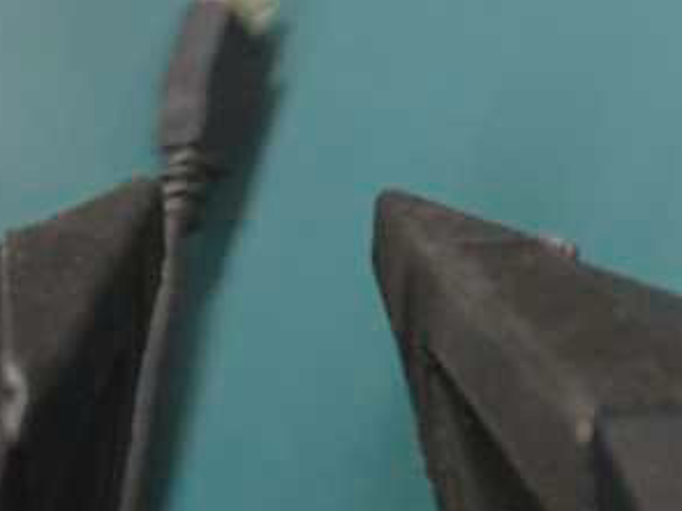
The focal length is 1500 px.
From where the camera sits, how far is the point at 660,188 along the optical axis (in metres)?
0.252

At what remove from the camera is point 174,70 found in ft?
0.764

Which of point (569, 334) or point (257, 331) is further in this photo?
point (257, 331)

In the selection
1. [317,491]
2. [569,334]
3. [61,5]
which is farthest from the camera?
[61,5]

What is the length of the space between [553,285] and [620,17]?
171 millimetres

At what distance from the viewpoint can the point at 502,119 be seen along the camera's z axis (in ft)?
0.830

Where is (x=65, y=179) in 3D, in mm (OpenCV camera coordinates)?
(-42, -12, 230)

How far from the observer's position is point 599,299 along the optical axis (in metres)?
0.103

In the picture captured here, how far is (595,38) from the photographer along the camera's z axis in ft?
0.869

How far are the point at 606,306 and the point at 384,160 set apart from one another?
0.476 feet

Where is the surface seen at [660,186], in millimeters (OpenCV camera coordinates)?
(53, -12, 252)

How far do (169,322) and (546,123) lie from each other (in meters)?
0.075

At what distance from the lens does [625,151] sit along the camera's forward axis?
0.835 ft

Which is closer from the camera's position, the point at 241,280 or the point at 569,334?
the point at 569,334

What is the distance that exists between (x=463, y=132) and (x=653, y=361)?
0.534 feet

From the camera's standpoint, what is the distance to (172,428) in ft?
0.707

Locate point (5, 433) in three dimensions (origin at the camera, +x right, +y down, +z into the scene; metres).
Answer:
(-0.017, 0.009, 0.076)

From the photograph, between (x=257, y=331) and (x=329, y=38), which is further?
(x=329, y=38)

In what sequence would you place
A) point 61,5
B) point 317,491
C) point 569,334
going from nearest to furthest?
point 569,334 → point 317,491 → point 61,5

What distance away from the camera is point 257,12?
0.815 feet

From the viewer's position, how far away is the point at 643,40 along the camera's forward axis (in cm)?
26.7

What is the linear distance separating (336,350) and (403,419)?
1.4 centimetres

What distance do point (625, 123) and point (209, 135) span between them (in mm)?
74
